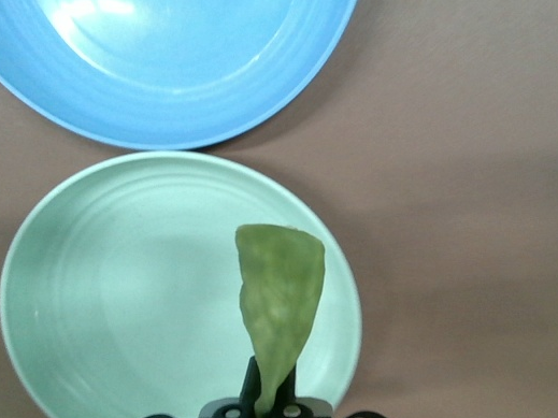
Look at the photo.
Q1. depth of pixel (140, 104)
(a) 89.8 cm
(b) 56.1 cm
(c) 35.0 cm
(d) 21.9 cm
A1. d

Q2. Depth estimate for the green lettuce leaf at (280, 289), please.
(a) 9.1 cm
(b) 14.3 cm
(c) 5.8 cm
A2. b

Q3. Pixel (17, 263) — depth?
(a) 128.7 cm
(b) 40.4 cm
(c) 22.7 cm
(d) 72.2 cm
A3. c

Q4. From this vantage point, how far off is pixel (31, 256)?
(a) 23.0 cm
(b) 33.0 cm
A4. a

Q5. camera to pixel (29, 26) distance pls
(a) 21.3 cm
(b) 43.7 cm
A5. a

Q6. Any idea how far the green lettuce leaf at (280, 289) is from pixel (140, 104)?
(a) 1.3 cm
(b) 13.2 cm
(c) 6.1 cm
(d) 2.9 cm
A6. b

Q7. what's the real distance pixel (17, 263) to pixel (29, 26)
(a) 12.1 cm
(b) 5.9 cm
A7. a

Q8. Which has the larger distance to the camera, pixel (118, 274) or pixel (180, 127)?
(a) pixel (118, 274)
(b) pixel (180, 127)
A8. a

